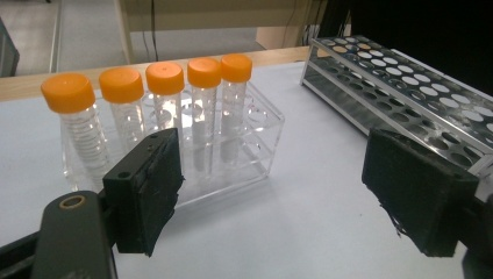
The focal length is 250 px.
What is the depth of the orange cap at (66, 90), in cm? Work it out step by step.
Real size ≈ 2.0 cm
Opposite edges: (61, 74), (74, 112)
Size in the image = sqrt((74 - 61)^2 + (112 - 74)^2) = 40 px
Depth = focal length * real size / size in the image = 250 * 2.0 / 40 = 12.5 cm
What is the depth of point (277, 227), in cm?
21.2
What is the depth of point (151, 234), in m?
0.071
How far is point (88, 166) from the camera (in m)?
0.148
